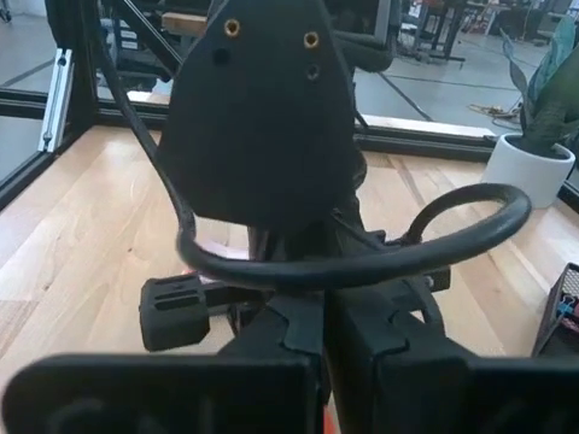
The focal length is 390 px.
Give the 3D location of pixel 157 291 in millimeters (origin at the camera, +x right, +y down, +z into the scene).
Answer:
(-72, 41, 213)

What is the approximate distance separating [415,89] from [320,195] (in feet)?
13.914

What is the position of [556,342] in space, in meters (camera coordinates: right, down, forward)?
(0.202, 0.095, 0.298)

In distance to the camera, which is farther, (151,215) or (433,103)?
(433,103)

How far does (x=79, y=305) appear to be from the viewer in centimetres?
30.2

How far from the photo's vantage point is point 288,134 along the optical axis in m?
0.120

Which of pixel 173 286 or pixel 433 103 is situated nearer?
pixel 173 286

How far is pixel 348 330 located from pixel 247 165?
0.214 ft

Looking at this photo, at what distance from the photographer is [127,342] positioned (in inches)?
11.00

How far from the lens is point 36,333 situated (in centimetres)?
27.6

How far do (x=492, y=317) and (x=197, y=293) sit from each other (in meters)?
0.277

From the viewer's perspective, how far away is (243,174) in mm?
123

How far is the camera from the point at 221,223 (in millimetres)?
421

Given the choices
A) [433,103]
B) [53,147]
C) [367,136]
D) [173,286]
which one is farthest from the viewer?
[433,103]

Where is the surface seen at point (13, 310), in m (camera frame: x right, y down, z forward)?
(-0.208, 0.071, 0.290)

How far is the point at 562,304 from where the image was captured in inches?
14.35

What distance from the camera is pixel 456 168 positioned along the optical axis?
0.629 metres

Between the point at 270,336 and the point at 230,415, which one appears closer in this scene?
the point at 230,415

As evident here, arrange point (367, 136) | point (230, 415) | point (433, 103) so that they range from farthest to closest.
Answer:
point (433, 103), point (367, 136), point (230, 415)

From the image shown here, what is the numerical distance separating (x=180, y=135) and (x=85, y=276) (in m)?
0.262

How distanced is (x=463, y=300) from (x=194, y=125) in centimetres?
33.1

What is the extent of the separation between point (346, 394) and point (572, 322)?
29.1cm

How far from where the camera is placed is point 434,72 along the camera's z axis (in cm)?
456.9
